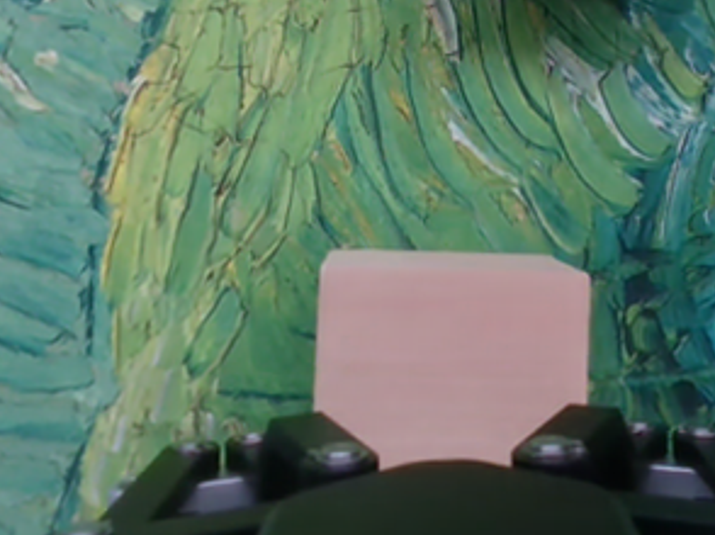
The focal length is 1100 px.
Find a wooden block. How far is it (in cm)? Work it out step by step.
Position in the image: (448, 327)
Opposite edges: (316, 357), (586, 363)
Span in the image = √((586 - 316)² + (363 - 357)²) = 270 px
Actual span ≈ 6.0 cm
Depth = focal length · actual span / span in the image = 1100 · 6.0 / 270 = 24.4 cm
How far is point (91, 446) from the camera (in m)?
0.286
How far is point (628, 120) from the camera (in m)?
0.310
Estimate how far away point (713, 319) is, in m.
0.310
